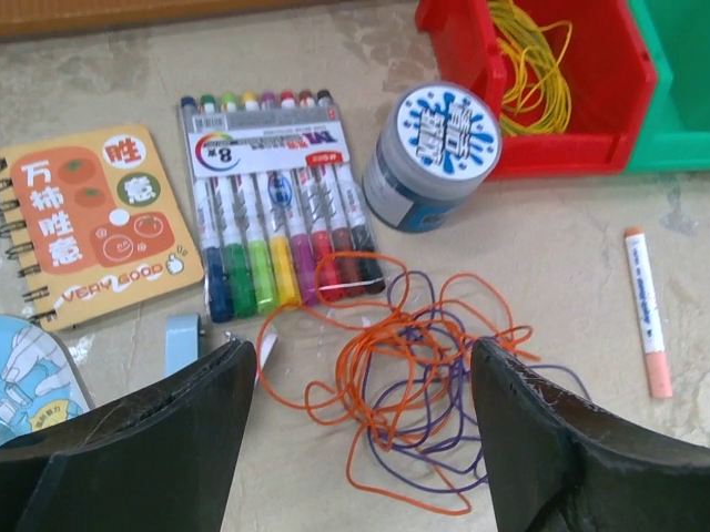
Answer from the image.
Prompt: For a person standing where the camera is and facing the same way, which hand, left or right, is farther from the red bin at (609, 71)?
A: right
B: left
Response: B

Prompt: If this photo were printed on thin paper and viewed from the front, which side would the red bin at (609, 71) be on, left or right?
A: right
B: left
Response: A

